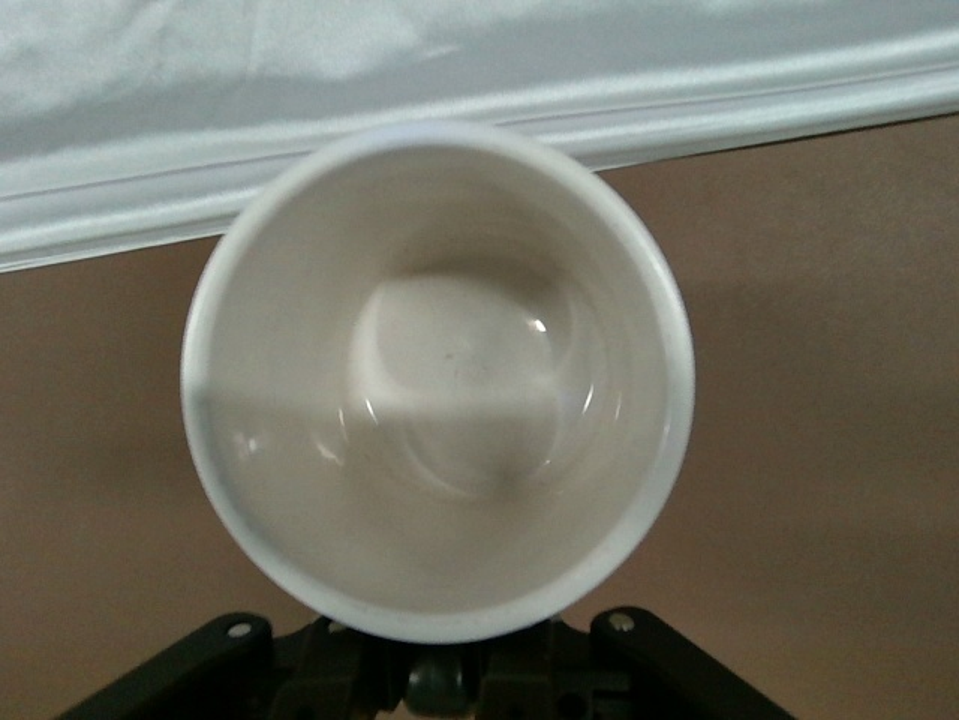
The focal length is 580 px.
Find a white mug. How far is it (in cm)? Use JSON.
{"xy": [438, 345], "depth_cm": 18.7}
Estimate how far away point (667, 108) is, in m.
0.23
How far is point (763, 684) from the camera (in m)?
0.24
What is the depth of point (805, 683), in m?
0.24
